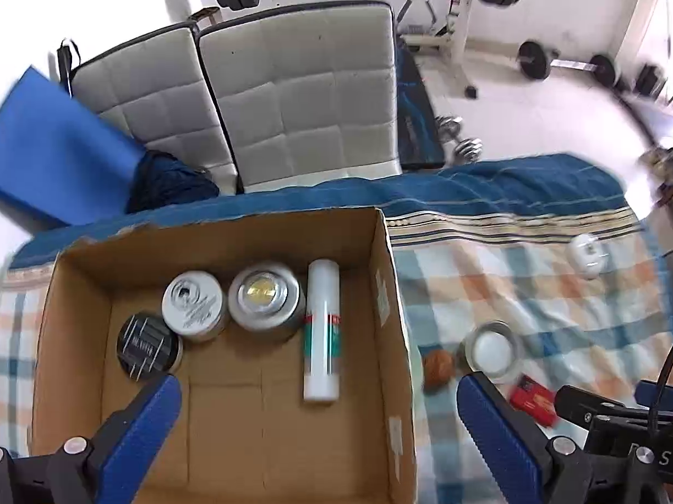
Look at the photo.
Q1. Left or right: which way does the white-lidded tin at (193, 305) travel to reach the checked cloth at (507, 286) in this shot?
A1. right

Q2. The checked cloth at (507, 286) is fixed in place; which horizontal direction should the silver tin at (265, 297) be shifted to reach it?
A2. right

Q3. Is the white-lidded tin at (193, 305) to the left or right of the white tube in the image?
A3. left

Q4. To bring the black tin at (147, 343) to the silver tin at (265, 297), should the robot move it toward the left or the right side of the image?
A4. right

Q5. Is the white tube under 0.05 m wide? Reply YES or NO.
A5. YES.

